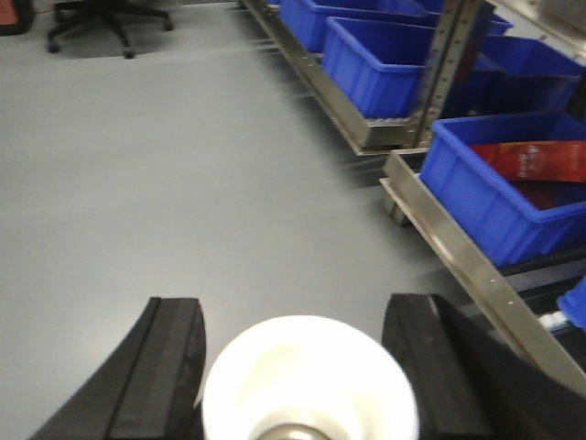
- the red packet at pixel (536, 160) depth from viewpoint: 1.18 metres
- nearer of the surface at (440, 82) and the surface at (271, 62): the surface at (440, 82)
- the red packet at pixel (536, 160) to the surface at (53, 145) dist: 1.65 metres
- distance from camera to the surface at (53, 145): 1.75 metres
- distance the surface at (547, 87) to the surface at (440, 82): 0.43 metres
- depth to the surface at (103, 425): 0.08 metres
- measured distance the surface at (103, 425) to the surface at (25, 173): 1.78 metres
